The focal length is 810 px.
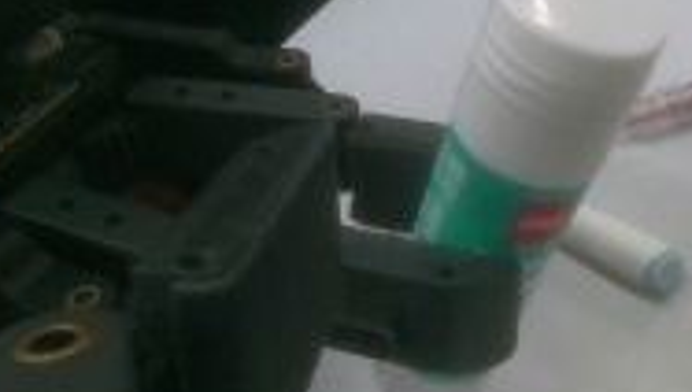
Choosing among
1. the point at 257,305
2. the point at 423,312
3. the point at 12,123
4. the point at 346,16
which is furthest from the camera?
the point at 346,16

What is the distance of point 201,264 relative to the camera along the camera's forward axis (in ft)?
0.250

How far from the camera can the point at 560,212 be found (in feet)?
0.406

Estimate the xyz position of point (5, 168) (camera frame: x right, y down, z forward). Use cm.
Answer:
(-5.9, -0.5, 15.6)

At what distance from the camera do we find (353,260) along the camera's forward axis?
13.3cm

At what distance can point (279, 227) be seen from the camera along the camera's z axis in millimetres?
84

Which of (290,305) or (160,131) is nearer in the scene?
(290,305)

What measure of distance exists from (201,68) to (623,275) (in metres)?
0.125

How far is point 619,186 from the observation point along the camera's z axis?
242mm

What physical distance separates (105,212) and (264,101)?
4.1cm

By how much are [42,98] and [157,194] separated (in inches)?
1.28

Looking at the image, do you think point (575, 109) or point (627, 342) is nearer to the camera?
point (575, 109)

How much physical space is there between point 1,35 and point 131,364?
11.5cm

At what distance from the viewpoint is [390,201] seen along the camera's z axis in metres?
0.171

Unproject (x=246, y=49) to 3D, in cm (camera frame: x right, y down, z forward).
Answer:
(-2.2, -3.4, 18.9)

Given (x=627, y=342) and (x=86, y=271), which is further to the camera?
(x=627, y=342)

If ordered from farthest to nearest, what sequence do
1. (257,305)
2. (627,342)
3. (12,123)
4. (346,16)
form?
1. (346,16)
2. (627,342)
3. (12,123)
4. (257,305)

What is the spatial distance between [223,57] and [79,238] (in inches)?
2.30

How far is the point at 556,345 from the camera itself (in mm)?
220

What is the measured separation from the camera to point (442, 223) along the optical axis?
13.6 cm

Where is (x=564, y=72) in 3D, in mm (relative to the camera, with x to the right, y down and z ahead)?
(29, -16, 104)

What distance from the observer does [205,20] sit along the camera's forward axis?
3.926 ft
